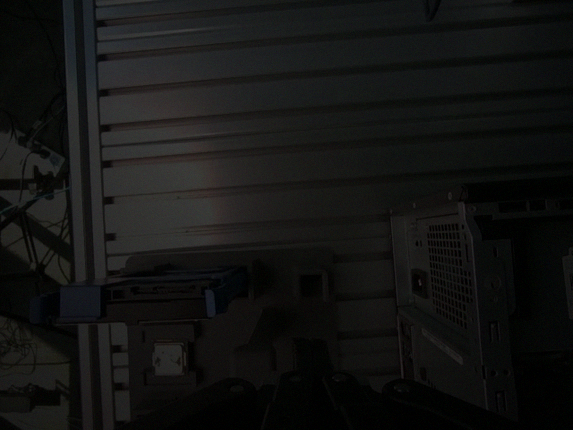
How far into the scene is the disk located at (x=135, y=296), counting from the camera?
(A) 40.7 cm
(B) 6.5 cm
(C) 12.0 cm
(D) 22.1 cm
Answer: D
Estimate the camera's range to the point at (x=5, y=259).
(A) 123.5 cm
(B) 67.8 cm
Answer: A
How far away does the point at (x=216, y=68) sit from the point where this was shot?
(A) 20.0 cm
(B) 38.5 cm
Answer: B
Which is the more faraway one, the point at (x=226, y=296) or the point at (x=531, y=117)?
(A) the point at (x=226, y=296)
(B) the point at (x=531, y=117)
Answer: B
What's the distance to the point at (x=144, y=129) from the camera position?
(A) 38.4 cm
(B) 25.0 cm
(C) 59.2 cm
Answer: A
